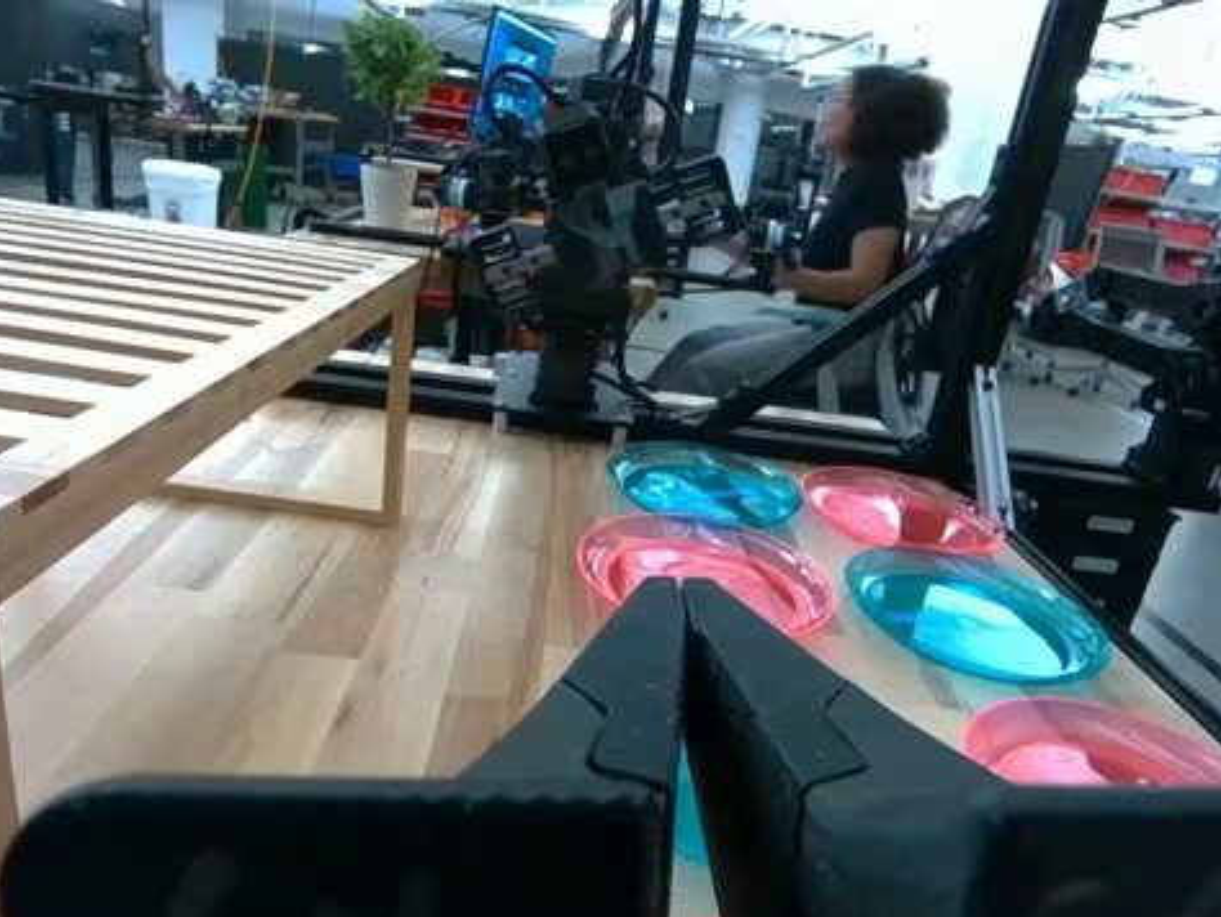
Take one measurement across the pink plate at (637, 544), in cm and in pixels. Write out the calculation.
Actual size ≈ 16.7 cm
Edges: (577, 550), (832, 591)
Size in pixels = √((832 − 577)² + (591 − 550)²) = 258 px
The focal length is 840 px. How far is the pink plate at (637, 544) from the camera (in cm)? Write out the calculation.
Depth = focal length × actual size / size in pixels = 840 × 16.7 / 258 = 54.4 cm
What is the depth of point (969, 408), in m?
0.776
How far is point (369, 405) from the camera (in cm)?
76.2
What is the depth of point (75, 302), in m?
0.304
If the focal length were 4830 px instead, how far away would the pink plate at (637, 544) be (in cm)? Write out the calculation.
Depth = focal length × actual size / size in pixels = 4830 × 16.7 / 258 = 312.6 cm
